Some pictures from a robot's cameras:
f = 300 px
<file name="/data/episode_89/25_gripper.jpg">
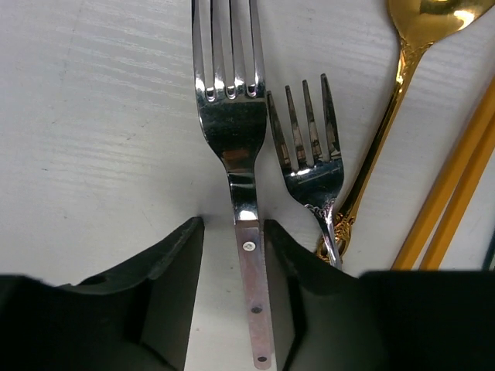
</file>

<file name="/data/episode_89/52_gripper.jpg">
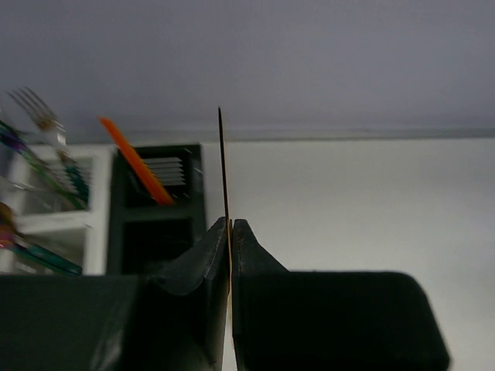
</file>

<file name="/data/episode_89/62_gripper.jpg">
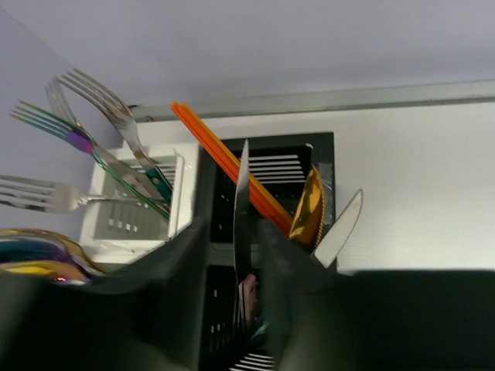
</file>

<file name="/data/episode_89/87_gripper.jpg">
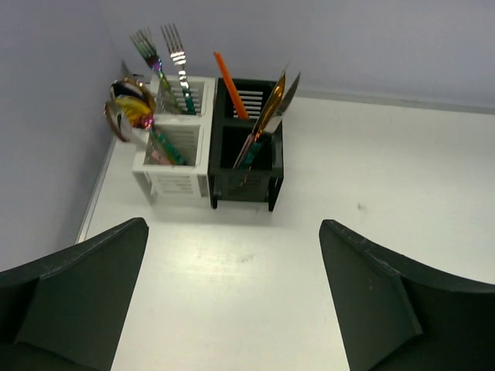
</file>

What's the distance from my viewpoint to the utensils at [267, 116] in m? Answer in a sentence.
The utensils at [267, 116] sit about 0.427 metres away.
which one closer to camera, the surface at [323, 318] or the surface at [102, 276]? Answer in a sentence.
The surface at [102, 276] is nearer the lens.
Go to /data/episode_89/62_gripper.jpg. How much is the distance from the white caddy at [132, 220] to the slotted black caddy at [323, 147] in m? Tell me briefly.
Close to 0.193 metres.
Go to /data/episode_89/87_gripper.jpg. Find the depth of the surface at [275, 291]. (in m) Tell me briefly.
0.481 metres from the camera.
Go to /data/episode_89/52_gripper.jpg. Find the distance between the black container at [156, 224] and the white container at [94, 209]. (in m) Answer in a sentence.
That's roughly 0.069 metres.
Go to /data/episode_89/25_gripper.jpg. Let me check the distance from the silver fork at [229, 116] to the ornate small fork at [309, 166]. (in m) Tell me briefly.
About 0.041 metres, straight-line.
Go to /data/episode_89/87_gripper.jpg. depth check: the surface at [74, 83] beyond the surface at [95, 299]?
yep
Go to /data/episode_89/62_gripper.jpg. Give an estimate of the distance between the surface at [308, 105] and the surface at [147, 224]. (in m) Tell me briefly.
0.246 metres or so.
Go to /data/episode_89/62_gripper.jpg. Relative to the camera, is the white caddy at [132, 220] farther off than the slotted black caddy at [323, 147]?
yep
